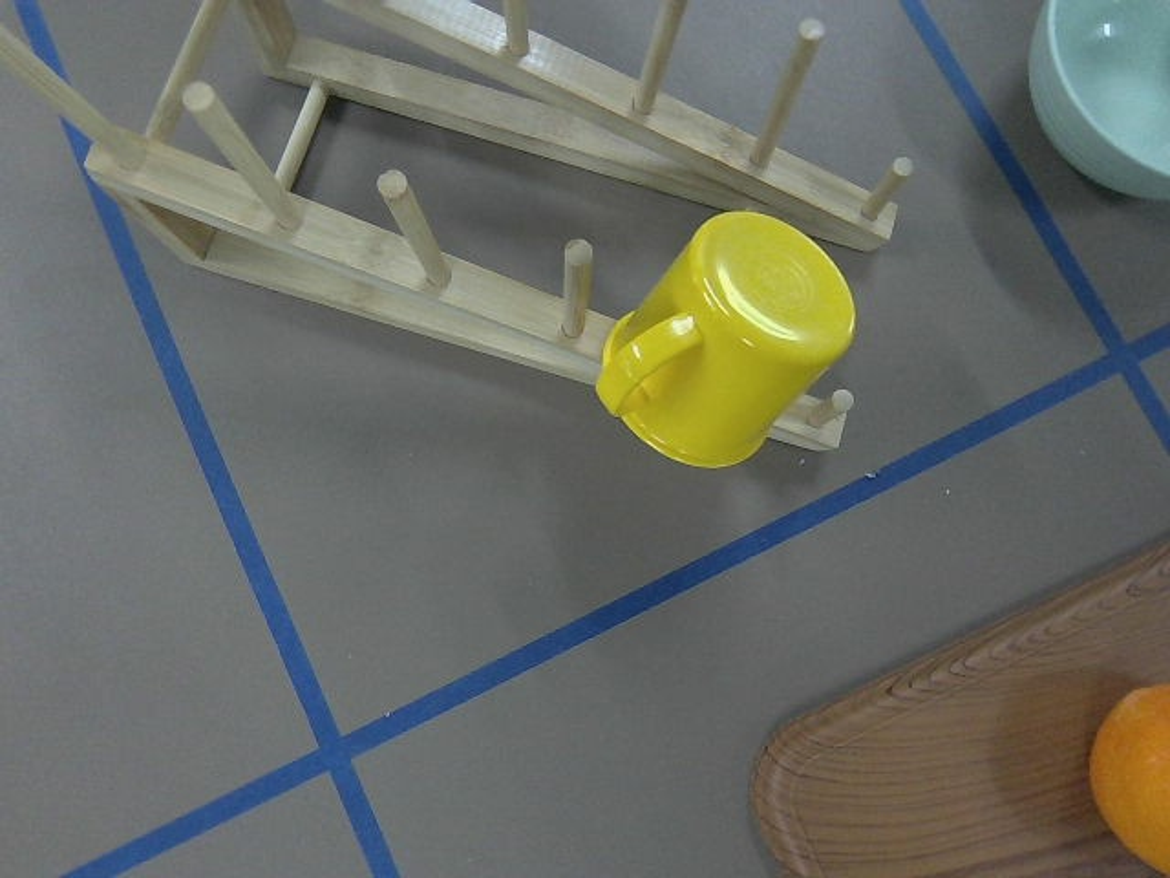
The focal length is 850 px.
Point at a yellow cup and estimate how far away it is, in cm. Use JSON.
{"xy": [744, 321], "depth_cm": 27.6}
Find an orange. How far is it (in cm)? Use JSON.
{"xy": [1130, 749], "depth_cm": 32.2}
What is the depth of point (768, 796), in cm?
35.2
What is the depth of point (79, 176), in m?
0.40
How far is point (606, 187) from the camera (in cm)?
40.6
